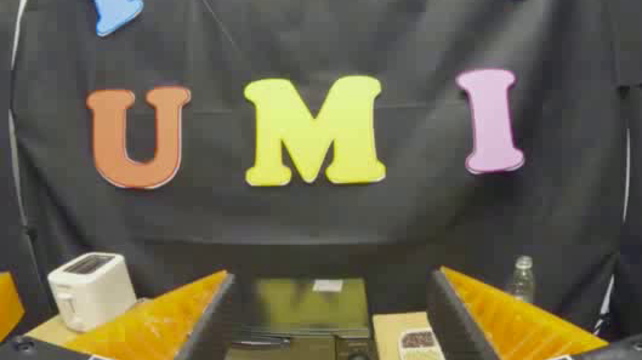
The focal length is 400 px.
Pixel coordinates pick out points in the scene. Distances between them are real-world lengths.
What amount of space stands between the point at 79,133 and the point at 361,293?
0.810m

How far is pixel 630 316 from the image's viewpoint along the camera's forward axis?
80.8cm

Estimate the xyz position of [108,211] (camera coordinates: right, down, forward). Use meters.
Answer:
(-0.560, 0.113, 0.915)

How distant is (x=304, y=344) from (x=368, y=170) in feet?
1.878

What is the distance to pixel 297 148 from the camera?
98.3cm

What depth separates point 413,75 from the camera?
953mm

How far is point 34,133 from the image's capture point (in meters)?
0.800

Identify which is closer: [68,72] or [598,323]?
[68,72]

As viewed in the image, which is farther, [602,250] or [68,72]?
[602,250]

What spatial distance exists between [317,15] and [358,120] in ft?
1.124

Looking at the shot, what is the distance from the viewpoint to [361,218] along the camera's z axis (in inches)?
38.57

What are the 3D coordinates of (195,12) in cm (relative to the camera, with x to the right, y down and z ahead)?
(-35.2, -51.1, 93.2)

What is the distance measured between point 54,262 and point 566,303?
4.877ft

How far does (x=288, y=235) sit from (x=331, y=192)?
0.172 meters

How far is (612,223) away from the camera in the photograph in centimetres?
91.6

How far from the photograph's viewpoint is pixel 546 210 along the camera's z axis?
95.2cm

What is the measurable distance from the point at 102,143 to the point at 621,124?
1.476 meters

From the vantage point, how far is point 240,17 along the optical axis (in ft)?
3.087

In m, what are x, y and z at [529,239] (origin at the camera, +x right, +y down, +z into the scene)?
(0.576, 0.207, 0.961)

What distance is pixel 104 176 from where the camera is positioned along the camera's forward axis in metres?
0.905
